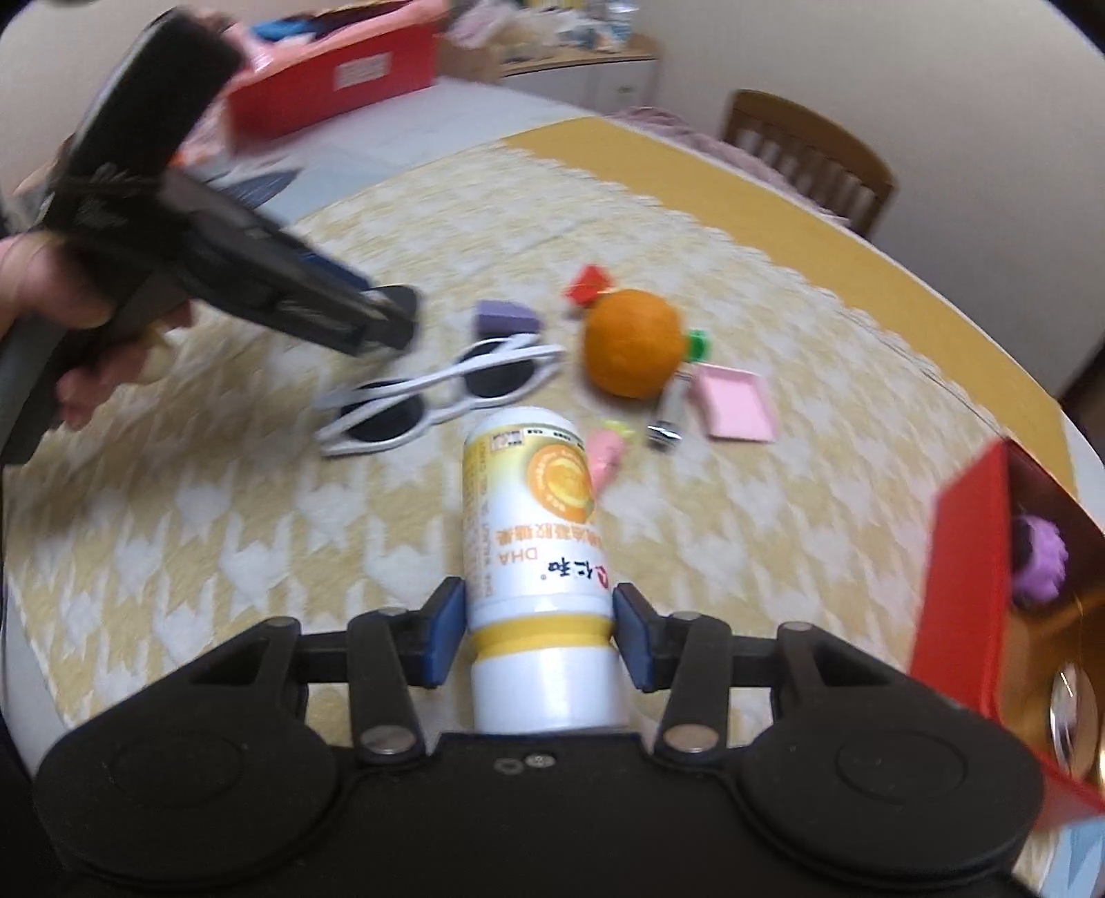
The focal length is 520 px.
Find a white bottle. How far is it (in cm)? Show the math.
Pixel: (536, 553)
Edges: (464, 574), (606, 565)
Span in pixels = sqrt((606 - 464)**2 + (574 - 565)**2) = 142 px
True span ~ 3.8 cm
Depth = focal length * true span / span in pixels = 520 * 3.8 / 142 = 13.9 cm
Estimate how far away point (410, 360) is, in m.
0.26
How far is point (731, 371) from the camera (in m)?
0.27
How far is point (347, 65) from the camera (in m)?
0.45
